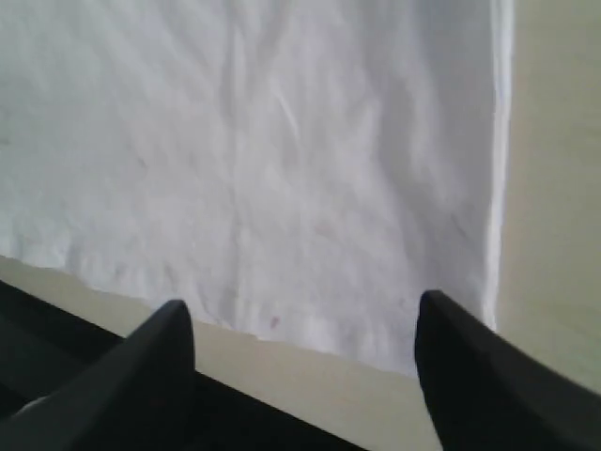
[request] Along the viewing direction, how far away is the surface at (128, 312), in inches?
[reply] The surface at (128, 312) sits about 12.8 in away.
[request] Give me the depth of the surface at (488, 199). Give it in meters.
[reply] It's about 0.176 m away.
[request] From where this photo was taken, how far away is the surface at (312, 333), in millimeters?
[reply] Approximately 243 mm.
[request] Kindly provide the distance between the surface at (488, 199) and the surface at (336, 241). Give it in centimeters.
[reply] About 7.0 cm, straight-line.
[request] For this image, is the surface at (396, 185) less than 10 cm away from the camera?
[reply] no
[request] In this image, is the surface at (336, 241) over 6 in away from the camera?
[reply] yes
